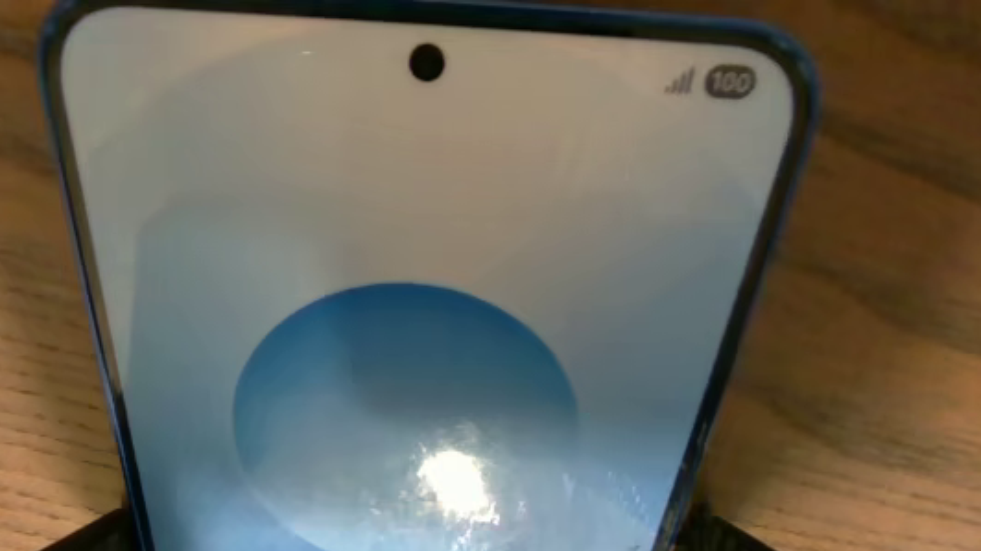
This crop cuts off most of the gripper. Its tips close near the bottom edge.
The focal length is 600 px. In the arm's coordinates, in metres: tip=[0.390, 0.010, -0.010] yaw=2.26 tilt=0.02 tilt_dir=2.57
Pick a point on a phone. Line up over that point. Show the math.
Phone: pixel (426, 203)
Going straight down, the gripper lands at: (411, 544)
Offset right in the image ≈ 0.001 m
Offset up in the image ≈ 0.056 m
Image right, in the arm's axes = (cos(yaw), sin(yaw)) = (cos(2.26), sin(2.26)) = (-0.636, 0.772)
Image up, in the arm's axes = (-sin(yaw), cos(yaw)) = (-0.772, -0.636)
Move = offset right * image right + offset up * image up = 0.001 * (-0.636, 0.772) + 0.056 * (-0.772, -0.636) = (-0.044, -0.035) m
Target = tip + move = (0.390, 0.010) + (-0.044, -0.035) = (0.346, -0.025) m
Length of the move = sqrt((-0.044)^2 + (-0.035)^2) = 0.056 m
Lined up already (within 0.02 m)? 0.056 >= 0.02, so no
